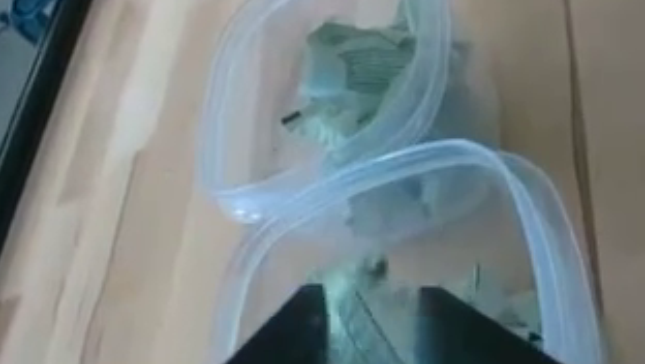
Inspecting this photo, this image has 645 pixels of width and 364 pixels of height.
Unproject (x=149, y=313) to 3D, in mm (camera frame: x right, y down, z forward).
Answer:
(-73, 56, 282)

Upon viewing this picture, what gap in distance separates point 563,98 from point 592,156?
0.023 metres

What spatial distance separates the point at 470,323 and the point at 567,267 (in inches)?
1.46

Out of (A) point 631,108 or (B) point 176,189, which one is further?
(B) point 176,189

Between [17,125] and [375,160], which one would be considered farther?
[17,125]

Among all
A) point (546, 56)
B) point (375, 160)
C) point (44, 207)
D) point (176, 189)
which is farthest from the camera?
point (44, 207)

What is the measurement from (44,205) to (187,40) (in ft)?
0.439

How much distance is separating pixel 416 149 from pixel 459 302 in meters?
0.051

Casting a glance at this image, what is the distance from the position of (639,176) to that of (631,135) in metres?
0.013

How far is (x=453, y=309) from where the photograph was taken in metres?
0.096

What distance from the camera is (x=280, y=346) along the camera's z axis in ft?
0.266

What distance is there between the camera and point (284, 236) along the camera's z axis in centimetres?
17.0

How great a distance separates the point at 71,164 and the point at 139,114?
0.065 metres

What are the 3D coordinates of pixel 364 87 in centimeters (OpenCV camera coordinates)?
(1.1, -2.4, 17.1)

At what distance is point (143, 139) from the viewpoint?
0.356 meters

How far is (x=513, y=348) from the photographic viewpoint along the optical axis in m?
0.081

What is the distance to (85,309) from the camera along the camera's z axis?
0.316m

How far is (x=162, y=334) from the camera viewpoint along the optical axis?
0.884 ft

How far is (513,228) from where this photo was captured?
0.187 m

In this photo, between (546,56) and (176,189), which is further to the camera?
(176,189)

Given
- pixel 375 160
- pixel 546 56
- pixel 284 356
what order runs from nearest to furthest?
pixel 284 356
pixel 375 160
pixel 546 56

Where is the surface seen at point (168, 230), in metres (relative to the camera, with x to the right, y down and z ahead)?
(-0.069, 0.022, 0.301)

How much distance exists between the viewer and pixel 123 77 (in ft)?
1.348
